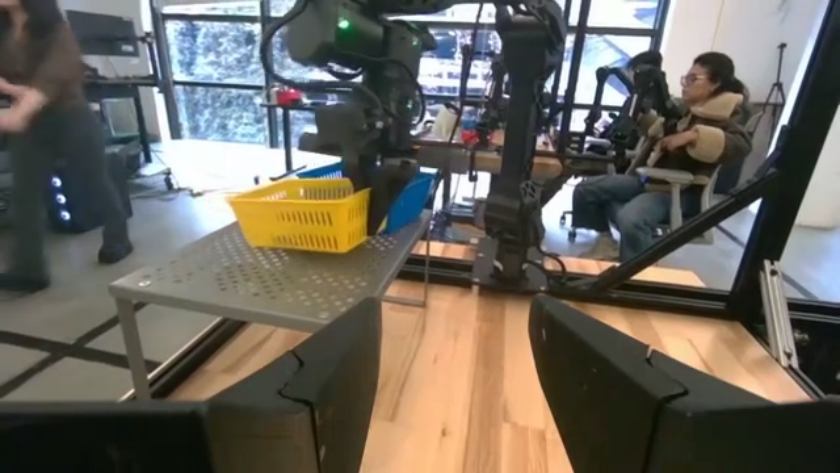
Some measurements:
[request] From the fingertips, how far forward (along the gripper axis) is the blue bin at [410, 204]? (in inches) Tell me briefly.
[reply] 16.4 inches along the approach axis.
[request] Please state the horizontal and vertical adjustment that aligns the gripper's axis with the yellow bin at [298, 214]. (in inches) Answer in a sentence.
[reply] Go 5.3 inches to the left and 2.5 inches down.
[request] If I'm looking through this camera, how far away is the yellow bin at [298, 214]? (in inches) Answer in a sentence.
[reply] It's roughly 16.5 inches from the lens.
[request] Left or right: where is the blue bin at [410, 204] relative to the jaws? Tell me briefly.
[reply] The blue bin at [410, 204]? left.
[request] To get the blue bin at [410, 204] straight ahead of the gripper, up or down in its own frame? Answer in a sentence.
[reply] For pointing at the blue bin at [410, 204], the required vertical shift in the gripper's own frame is down.
